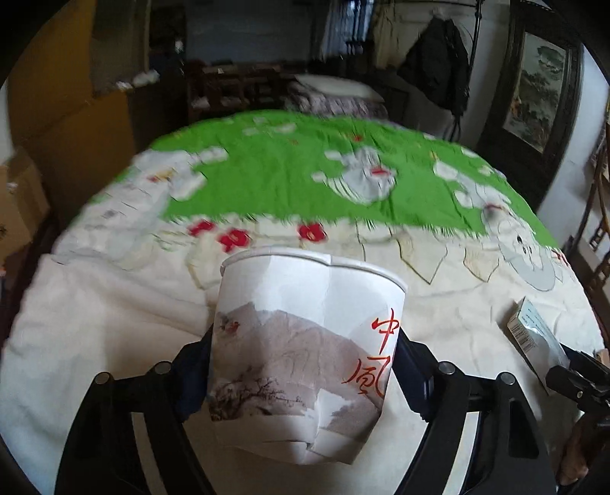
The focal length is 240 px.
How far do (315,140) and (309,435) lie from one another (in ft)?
1.387

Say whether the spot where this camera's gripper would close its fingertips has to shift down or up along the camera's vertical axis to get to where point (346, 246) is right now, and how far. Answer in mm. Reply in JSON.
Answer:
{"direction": "up", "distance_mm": 46}

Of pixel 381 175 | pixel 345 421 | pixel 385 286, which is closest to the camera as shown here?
pixel 345 421

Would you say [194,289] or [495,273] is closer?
[194,289]

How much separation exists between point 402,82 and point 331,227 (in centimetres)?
228.1

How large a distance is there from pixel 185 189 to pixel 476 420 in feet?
1.157

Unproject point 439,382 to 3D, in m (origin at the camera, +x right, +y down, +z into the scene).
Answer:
(0.048, 0.044, 0.066)

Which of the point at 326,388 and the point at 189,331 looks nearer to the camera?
the point at 326,388

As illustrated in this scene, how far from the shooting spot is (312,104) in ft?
4.635

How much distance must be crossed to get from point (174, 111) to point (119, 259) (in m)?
1.677

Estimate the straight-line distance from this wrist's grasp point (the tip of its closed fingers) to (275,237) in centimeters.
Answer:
9.2

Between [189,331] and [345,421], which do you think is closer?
[345,421]

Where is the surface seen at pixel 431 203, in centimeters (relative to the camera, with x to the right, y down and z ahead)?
(16.1, -7.3, 26.9)

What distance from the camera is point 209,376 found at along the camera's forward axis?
0.263 ft

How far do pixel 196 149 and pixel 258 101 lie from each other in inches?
99.43

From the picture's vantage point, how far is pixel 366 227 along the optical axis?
0.218 metres

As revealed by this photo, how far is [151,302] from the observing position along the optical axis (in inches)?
5.21

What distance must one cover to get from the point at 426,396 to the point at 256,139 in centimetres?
42.0

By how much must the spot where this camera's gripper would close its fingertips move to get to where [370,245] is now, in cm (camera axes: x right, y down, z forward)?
(5.5, -4.7, 6.9)

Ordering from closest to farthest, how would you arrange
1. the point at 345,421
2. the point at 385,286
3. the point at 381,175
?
the point at 345,421 < the point at 385,286 < the point at 381,175

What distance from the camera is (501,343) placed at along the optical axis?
0.460ft

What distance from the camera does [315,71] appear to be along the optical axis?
2710mm

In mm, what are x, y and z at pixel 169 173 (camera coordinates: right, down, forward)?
(-189, -117, 266)

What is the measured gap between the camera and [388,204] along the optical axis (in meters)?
0.257

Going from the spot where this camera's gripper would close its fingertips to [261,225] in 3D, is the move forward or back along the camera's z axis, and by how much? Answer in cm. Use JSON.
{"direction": "forward", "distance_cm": 7.8}

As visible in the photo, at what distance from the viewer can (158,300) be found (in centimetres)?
13.3

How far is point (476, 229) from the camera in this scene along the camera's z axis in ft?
0.823
